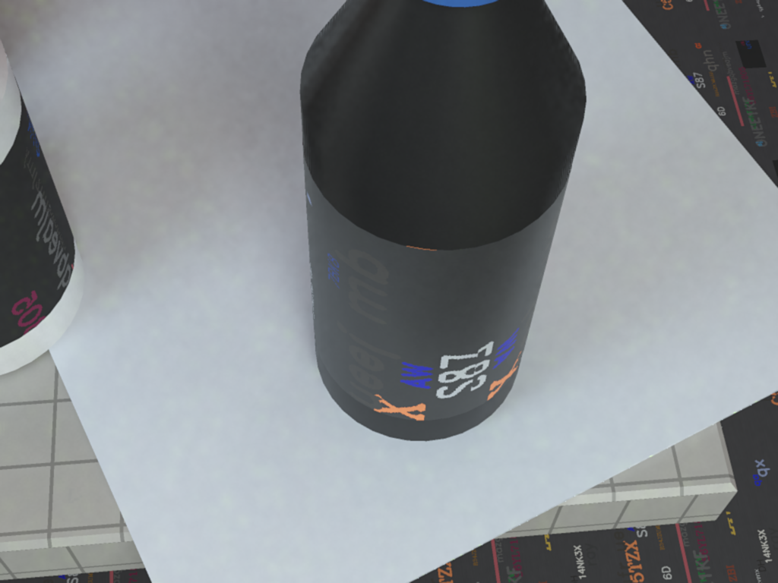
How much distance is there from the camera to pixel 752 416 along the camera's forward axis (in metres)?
1.151

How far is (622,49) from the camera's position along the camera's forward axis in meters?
0.429

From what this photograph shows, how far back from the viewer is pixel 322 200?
0.271 m

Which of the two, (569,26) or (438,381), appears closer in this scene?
(438,381)

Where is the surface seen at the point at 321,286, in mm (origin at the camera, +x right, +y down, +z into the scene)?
(-17, -1, 308)

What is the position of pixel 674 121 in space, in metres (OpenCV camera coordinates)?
(0.097, -0.058, 0.414)

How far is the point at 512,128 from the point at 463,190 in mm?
16

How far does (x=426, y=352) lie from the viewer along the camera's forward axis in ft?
0.998

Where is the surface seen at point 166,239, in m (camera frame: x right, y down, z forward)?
(-0.070, -0.016, 0.385)

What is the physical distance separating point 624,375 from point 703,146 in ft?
0.304

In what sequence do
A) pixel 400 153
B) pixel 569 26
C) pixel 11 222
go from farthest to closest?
pixel 569 26 → pixel 11 222 → pixel 400 153

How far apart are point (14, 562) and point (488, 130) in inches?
7.77

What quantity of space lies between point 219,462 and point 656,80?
20.1 cm

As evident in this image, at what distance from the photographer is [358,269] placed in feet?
0.918

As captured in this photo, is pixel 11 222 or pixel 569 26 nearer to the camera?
pixel 11 222

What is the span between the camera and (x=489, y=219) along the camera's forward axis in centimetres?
25.5

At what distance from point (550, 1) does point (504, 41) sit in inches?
8.63

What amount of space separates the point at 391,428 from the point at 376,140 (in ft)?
0.410

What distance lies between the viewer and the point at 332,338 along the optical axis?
1.063 feet

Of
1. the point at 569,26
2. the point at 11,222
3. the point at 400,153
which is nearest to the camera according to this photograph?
the point at 400,153

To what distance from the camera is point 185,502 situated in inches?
13.46

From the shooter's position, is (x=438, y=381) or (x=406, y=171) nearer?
(x=406, y=171)

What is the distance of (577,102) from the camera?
25.6cm
